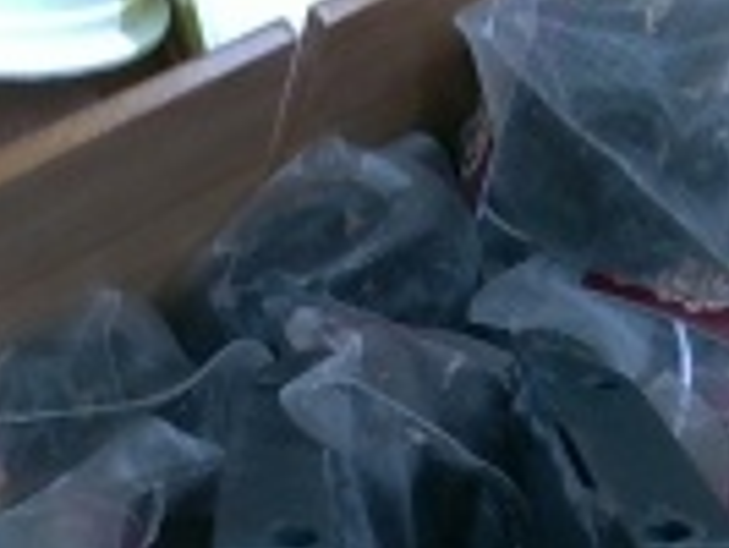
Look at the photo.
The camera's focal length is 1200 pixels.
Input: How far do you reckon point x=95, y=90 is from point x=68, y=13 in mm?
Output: The distance is about 10 millimetres.
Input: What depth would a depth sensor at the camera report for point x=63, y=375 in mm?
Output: About 124 millimetres from the camera.
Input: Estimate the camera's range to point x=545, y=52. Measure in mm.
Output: 114 millimetres, roughly.
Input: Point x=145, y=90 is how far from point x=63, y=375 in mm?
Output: Roughly 33 millimetres.
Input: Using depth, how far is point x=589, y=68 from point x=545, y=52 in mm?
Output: Roughly 5 millimetres in a straight line.
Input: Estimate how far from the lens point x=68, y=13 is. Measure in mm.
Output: Point x=68, y=13 sits about 128 millimetres away.
